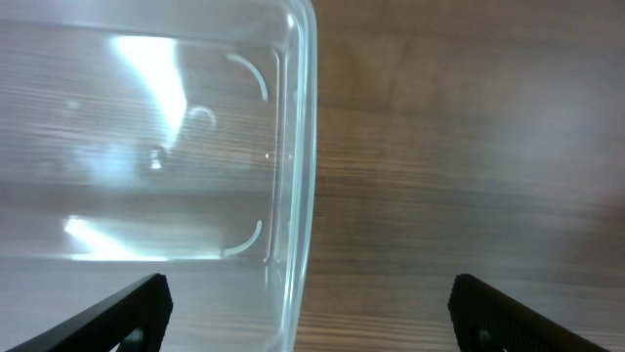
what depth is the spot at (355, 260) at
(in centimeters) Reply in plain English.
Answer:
The distance between the camera and the spot at (355, 260) comes out to 25.7 cm.
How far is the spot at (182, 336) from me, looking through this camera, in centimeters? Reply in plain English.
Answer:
The z-distance from the camera to the spot at (182, 336) is 26.0 cm.
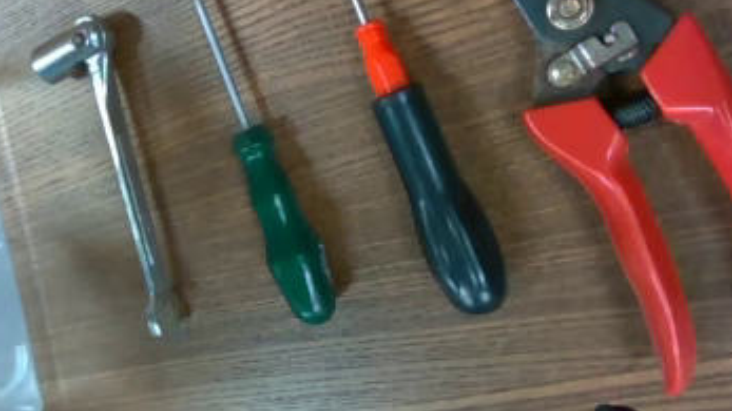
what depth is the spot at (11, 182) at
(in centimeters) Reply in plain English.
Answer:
The distance between the camera and the spot at (11, 182) comes out to 28.7 cm.
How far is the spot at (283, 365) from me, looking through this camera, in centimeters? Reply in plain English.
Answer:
The z-distance from the camera to the spot at (283, 365) is 27.1 cm.
